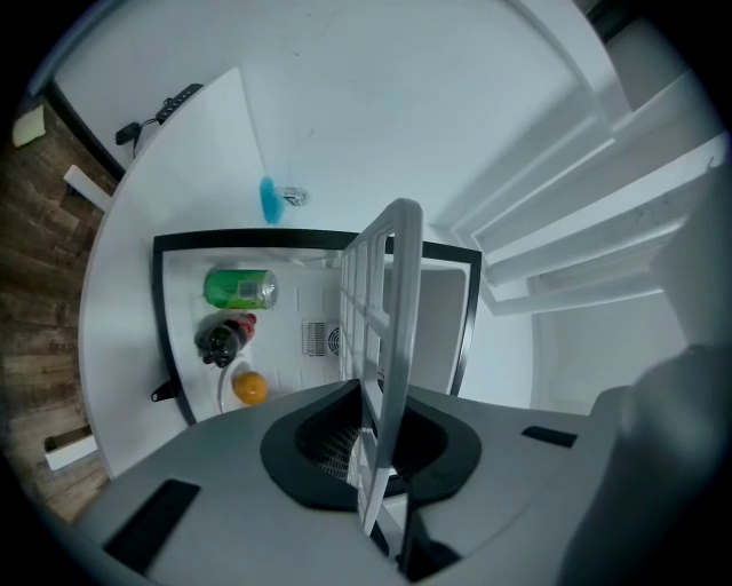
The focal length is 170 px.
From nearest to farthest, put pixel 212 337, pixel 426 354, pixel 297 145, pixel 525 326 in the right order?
pixel 212 337 < pixel 426 354 < pixel 297 145 < pixel 525 326

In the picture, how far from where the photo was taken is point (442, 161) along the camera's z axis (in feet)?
1.664

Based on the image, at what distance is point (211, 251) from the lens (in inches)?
5.88

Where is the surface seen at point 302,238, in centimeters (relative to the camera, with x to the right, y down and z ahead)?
(-6.7, -5.6, 16.5)

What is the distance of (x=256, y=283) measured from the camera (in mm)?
222

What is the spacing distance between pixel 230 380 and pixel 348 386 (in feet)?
1.075

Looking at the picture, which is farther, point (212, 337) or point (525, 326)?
point (525, 326)

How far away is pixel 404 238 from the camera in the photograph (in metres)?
0.063

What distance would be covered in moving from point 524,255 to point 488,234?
0.282 metres

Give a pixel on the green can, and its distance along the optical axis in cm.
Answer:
[239, 288], 21.6 cm

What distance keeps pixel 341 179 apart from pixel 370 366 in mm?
656

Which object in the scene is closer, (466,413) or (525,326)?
(466,413)

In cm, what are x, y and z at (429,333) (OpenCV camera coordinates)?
(11.0, 7.1, 29.4)

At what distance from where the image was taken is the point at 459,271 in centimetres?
23.4

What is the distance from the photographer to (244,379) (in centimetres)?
27.9

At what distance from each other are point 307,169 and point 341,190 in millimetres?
159

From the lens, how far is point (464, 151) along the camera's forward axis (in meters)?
0.454

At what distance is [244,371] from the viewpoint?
1.022 ft
